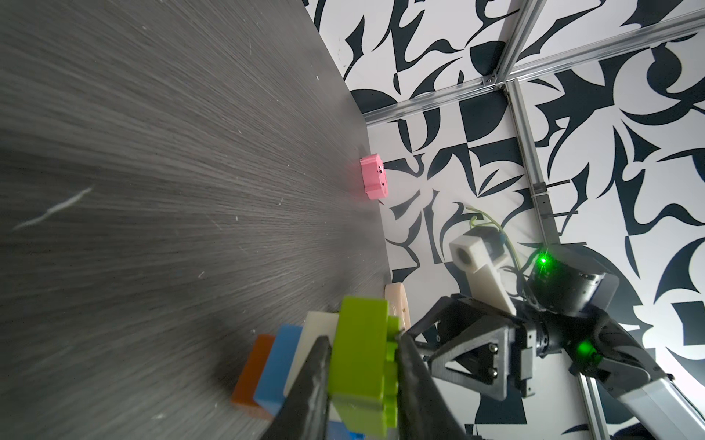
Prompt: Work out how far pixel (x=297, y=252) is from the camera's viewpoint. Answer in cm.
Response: About 24 cm from the camera.

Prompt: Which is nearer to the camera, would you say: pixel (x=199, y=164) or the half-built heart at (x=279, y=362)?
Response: The half-built heart at (x=279, y=362) is nearer the lens.

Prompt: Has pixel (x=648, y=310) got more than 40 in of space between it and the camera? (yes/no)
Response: no

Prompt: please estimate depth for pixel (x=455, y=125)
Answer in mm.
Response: 768 mm or so.

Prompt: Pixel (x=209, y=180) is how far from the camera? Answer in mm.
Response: The depth is 149 mm.

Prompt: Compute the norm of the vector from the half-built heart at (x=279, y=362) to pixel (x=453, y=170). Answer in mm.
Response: Straight line: 744 mm.

